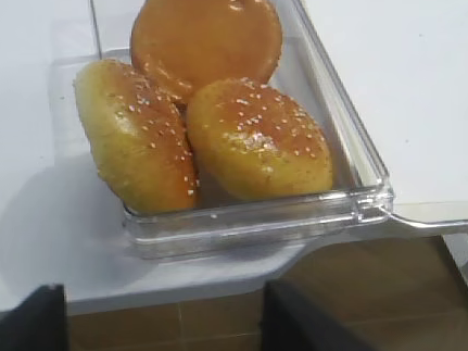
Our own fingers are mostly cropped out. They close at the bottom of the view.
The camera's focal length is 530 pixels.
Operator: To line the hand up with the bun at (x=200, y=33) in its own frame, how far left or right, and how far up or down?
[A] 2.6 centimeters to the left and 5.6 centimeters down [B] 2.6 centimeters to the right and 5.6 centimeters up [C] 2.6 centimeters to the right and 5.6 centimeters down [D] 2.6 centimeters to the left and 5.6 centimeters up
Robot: B
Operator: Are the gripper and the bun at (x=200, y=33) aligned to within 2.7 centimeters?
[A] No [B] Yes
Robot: A
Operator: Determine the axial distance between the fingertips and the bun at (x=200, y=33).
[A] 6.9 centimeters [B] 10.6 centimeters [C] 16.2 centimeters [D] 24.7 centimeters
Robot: D
